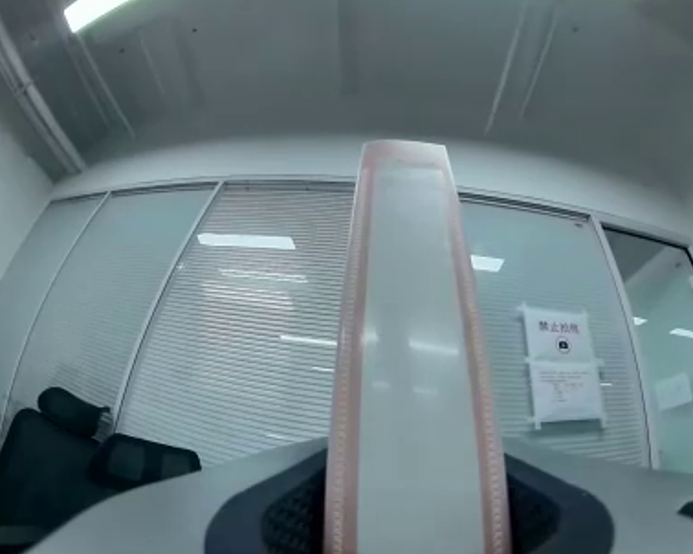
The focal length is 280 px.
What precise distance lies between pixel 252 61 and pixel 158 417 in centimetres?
242.1

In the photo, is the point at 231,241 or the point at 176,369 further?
the point at 231,241

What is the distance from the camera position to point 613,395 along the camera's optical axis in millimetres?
712

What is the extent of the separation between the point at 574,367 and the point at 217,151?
2356mm

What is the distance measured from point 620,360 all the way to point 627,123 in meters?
1.799

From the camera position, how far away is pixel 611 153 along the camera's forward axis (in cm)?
143.2

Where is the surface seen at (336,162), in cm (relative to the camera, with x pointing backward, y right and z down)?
(-157.1, -7.1, -66.3)

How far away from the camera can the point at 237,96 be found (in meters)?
2.145

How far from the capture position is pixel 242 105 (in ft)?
7.180

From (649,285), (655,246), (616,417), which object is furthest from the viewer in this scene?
(655,246)

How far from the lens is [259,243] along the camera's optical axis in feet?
4.301

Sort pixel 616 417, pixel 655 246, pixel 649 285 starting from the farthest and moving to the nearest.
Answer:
pixel 655 246, pixel 649 285, pixel 616 417

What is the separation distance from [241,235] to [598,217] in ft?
6.406

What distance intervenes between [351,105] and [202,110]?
4.499ft

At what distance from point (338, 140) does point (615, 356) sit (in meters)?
1.909

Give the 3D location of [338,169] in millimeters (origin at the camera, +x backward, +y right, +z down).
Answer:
(-1534, -57, -603)

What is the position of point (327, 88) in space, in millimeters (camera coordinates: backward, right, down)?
(-1910, -188, -1406)

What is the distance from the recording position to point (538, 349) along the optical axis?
85.7cm

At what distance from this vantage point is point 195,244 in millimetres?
1361

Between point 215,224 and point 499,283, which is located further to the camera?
point 215,224

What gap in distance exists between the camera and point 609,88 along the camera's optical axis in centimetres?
116.9

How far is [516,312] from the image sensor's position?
965 mm

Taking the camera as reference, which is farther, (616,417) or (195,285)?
(195,285)
